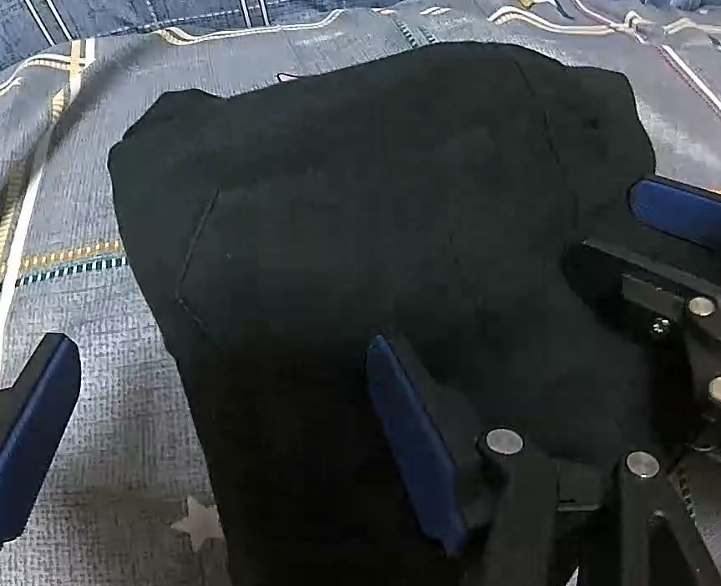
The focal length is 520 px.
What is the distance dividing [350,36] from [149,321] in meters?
0.223

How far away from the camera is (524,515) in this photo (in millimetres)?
70

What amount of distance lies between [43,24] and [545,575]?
402 millimetres

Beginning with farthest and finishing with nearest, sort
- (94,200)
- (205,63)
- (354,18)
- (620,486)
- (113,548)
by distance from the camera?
(354,18), (205,63), (94,200), (113,548), (620,486)

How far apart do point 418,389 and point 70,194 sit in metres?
0.185

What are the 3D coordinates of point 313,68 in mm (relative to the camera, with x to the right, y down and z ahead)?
(-23, -125, 270)

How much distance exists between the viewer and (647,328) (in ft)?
0.430

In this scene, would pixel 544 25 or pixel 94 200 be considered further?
pixel 544 25

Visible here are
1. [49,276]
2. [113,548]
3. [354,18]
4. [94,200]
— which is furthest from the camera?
[354,18]

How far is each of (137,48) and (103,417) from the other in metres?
0.241

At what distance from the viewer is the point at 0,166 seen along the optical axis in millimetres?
189

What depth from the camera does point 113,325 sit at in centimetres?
16.6

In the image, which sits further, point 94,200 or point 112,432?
point 94,200

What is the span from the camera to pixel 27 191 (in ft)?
0.661

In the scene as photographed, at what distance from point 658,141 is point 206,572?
285 millimetres

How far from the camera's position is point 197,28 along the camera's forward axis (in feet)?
1.056

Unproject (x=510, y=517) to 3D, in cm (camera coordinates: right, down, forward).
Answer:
(2.4, 3.3, 6.9)

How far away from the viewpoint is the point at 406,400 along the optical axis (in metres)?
0.098

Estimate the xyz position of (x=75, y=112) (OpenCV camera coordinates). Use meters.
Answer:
(-0.150, -0.095, 0.232)

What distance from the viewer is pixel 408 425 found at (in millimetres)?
96

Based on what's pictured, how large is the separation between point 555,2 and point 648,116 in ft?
0.589

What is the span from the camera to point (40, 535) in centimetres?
12.0
